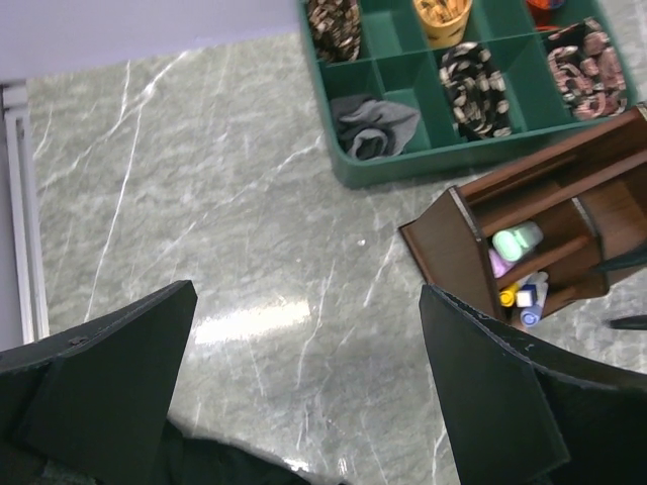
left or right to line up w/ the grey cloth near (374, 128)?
Right!
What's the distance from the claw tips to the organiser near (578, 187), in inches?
10.4 in from the fingertips.
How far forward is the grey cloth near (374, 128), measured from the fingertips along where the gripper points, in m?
Approximately 0.236 m.
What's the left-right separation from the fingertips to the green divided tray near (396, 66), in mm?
About 80 mm right.
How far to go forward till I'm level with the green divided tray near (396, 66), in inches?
Something like 12.9 in.
